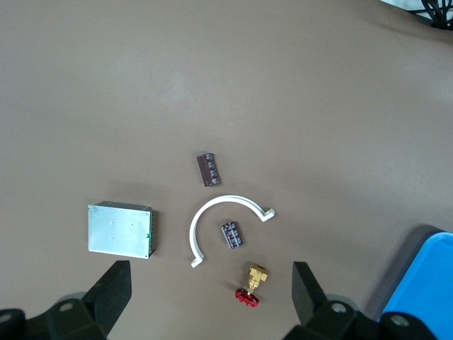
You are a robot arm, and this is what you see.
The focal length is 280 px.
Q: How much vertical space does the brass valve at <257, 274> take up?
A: roughly 29 mm
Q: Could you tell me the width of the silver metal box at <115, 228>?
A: roughly 132 mm
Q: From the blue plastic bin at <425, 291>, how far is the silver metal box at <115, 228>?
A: roughly 625 mm
